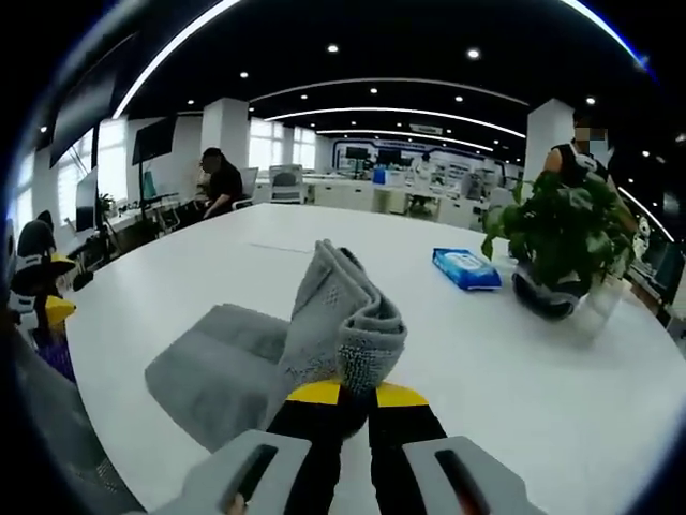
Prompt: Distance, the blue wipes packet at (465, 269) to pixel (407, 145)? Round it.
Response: 592 centimeters.

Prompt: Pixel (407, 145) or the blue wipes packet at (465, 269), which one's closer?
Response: The blue wipes packet at (465, 269).

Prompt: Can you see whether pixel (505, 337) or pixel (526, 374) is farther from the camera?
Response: Pixel (505, 337).

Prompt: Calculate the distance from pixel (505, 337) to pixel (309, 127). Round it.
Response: 654 centimeters.

